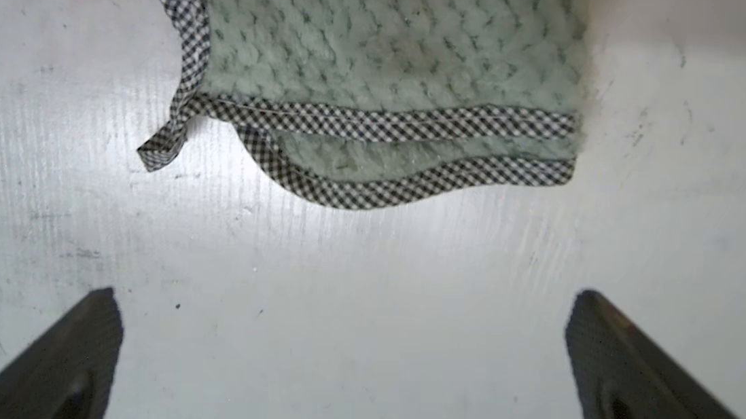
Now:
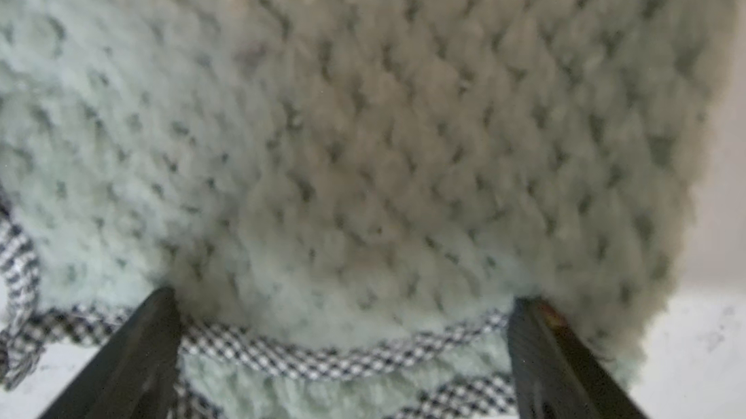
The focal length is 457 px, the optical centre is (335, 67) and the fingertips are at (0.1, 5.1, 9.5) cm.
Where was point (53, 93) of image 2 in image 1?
out of view
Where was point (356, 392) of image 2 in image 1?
[400, 150]
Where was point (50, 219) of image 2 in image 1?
[227, 15]
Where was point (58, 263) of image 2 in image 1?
[221, 53]
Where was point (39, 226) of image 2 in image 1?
[219, 20]
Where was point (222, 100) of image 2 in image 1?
out of view
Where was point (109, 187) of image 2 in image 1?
out of view
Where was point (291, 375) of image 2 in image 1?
[358, 137]
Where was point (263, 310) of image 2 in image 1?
[341, 87]
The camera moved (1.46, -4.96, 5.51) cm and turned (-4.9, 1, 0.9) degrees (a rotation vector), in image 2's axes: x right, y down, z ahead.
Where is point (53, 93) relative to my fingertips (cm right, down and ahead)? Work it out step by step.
In image 1: out of view, so can't triangulate
Depth: about 7.8 cm
Right of the camera = (x - centre x) * depth / focal length = (53 - 335) * 7.8 / 457 = -4.8 cm
Down from the camera = (y - centre y) * depth / focal length = (93 - 67) * 7.8 / 457 = 0.4 cm
Offset = (right, down, depth) - fingertips = (-4.8, 0.4, 7.8) - (0.1, 5.1, 9.5) = (-4.9, -4.7, -1.7) cm
Is that point where the fingertips would close? no
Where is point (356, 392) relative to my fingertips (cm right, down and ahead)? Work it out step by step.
In image 1: (400, 150)
Lens distortion: small
Corrected for the turn = (400, 150) rotated by (4.9, -1, -0.9) degrees = (392, 109)
Shift in y = 109 - 392 = -283 px
Pixels from centre = 109 - 67 = 42 px
Depth = (focal length * move down - pixels from centre * move ahead) / shift = (457 * (-4.96) - 42 * 5.51) / (-283) = (-2266.72 - 231.42) / (-283) = -2498.14 / (-283) = 8.8 cm
Right of the camera: about 0.4 cm
Down from the camera: about 5.9 cm
Offset = (right, down, depth) - fingertips = (0.4, 5.9, 8.8) - (0.1, 5.1, 9.5) = (0.3, 0.8, -0.7) cm
Is that point where the fingertips would close? yes
